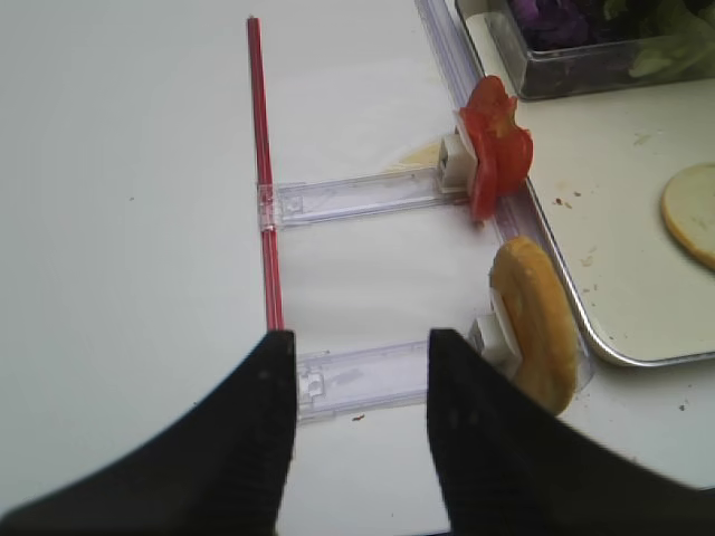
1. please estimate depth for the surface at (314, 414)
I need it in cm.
It's about 31.7 cm away.
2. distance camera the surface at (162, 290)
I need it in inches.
14.4 in, roughly.
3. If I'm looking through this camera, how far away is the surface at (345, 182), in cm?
I'd estimate 41.3 cm.
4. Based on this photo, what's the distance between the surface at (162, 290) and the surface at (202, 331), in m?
Roughly 0.044 m in a straight line.
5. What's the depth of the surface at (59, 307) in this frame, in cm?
The surface at (59, 307) sits about 36.3 cm away.
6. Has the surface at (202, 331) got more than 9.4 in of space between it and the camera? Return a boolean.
True
